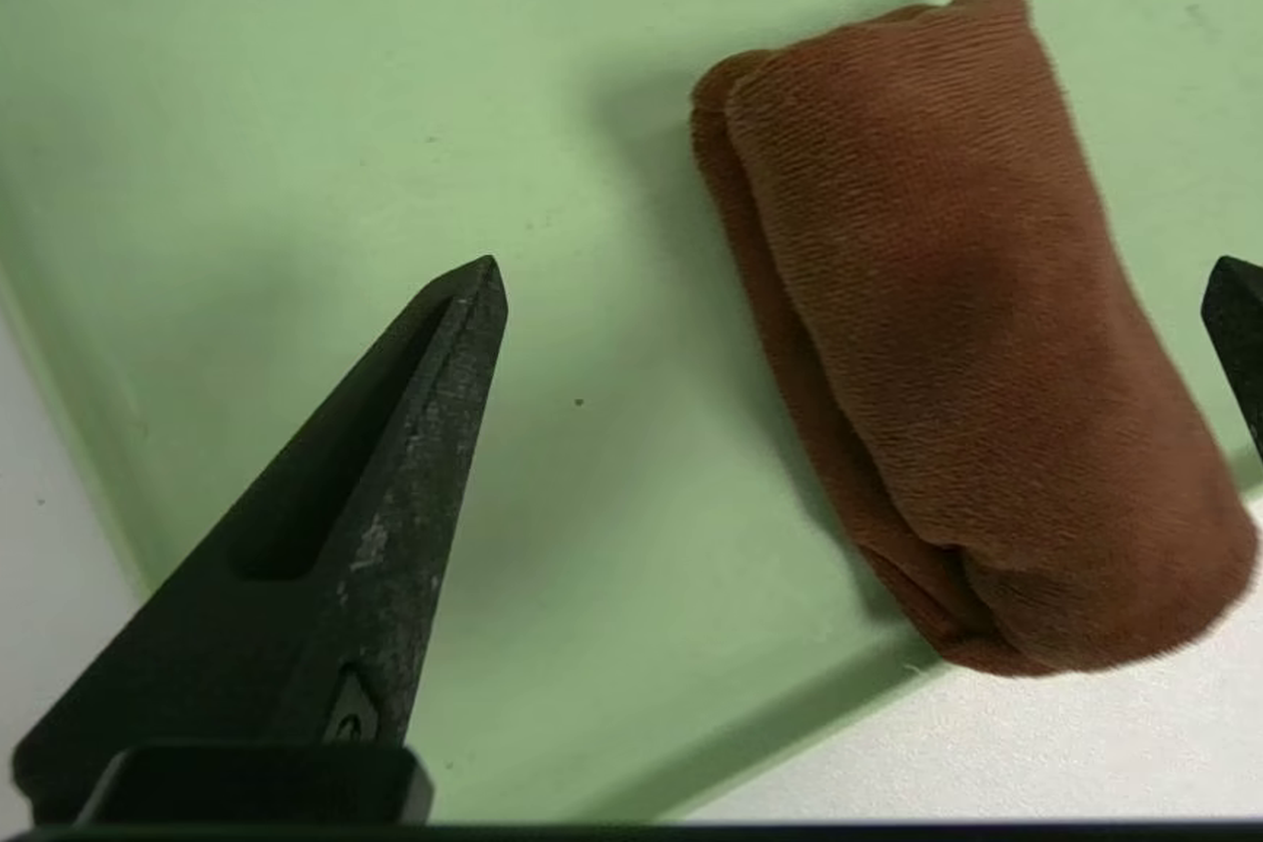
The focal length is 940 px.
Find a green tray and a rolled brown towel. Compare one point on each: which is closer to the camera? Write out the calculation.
Green tray: at (283, 83), depth: about 19.2 cm
Rolled brown towel: at (968, 334), depth: about 15.9 cm
Comparison: 15.9 < 19.2
Closer to the camera: rolled brown towel
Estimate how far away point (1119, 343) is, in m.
0.17
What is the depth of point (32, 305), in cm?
18.1
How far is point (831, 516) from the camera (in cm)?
21.4
